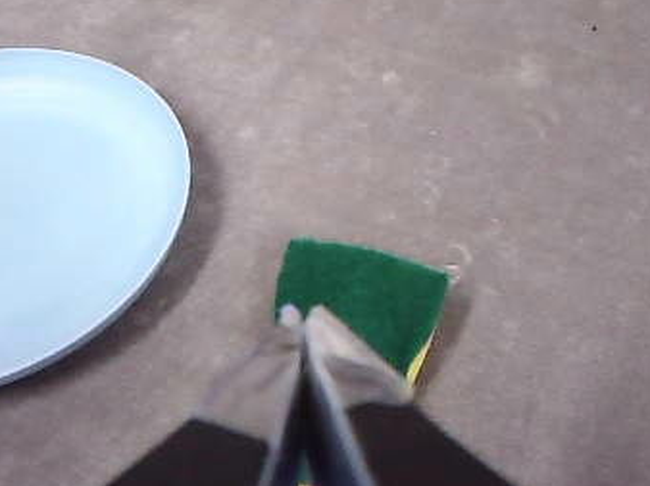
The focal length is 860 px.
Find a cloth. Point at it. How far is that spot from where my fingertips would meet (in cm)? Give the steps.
Where the fingertips would meet: at (304, 337), depth ≈ 13.4 cm
Cloth: at (364, 296), depth ≈ 33.5 cm
Forward = object depth − fingertip depth = 33.5 − 13.4 = 20.1 cm
Right of the fingertips ≈ 2.3 cm
Down from the fingertips ≈ 2.3 cm
Total distance = √(forward² + right² + down²) = √(20.1² + 2.3² + 2.3²) = 20.4 cm
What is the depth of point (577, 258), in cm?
38.7
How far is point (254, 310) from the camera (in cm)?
37.6
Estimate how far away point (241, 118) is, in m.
0.455
